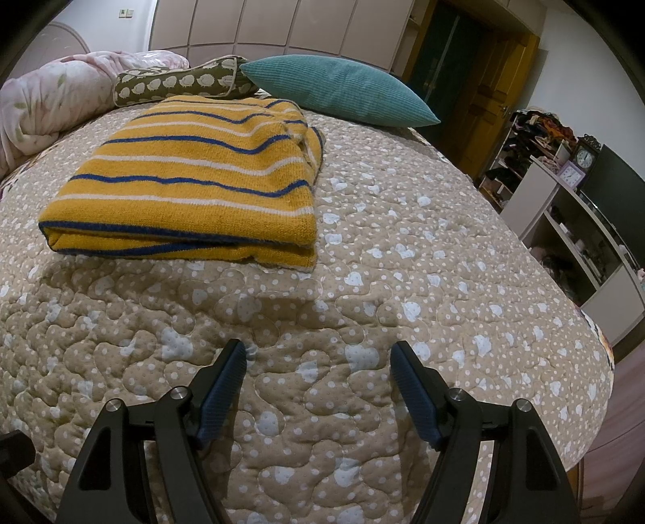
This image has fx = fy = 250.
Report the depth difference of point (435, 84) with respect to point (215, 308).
About 195.4 cm.
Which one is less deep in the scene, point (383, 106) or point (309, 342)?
Point (309, 342).
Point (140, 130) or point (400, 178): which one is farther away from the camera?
Point (400, 178).
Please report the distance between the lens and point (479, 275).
About 19.8 cm.
